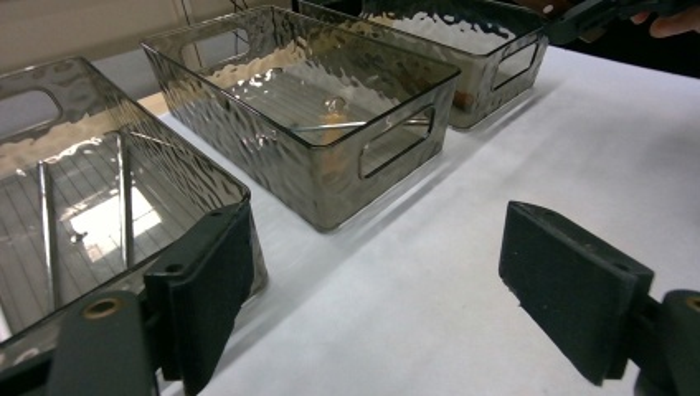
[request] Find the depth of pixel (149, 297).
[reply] About 2.5 in from the camera.
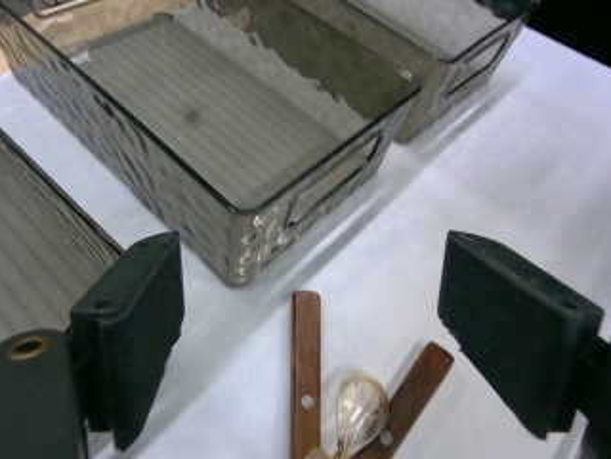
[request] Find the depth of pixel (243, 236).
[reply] About 7.5 in from the camera.
